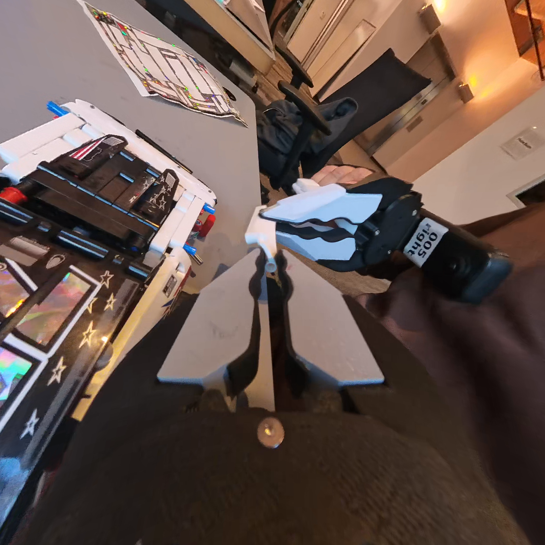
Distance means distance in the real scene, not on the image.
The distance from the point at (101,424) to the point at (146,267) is 2 inches.
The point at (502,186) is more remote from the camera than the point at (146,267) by 77 inches.
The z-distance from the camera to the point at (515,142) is 81 inches.
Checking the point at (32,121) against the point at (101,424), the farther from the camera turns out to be the point at (32,121).
